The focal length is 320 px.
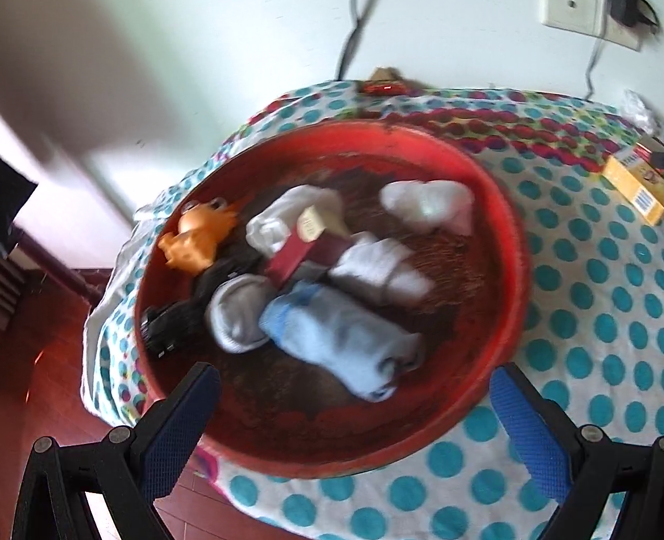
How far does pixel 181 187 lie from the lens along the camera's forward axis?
59.9 centimetres

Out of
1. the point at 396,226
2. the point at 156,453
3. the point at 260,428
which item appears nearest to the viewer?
the point at 156,453

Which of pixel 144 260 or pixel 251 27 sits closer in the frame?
pixel 251 27

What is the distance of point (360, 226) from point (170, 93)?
45.1 centimetres

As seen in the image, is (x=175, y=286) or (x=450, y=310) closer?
(x=450, y=310)

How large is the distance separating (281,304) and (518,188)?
0.792ft

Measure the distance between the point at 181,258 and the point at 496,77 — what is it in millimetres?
459

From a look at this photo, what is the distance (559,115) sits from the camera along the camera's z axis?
0.316 meters

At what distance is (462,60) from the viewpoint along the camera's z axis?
0.348 meters

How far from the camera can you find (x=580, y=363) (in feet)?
0.559

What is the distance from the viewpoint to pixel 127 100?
46.4cm

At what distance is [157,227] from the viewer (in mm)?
592

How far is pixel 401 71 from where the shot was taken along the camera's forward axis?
386 millimetres

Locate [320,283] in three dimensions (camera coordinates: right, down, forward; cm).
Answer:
(-0.8, 0.9, 22.9)

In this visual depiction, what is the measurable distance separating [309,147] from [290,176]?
0.038 meters

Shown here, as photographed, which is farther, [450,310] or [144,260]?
[144,260]

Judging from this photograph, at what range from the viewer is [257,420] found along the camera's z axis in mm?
207

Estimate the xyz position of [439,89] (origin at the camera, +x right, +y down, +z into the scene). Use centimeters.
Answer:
(14.9, -26.0, 38.9)

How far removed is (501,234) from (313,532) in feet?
0.830

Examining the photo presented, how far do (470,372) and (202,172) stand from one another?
574mm

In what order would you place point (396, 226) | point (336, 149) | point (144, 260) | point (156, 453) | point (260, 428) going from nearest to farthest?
point (156, 453)
point (260, 428)
point (396, 226)
point (336, 149)
point (144, 260)

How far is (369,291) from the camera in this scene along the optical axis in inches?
8.40

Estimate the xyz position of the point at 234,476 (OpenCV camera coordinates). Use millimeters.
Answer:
(-72, 145, 186)
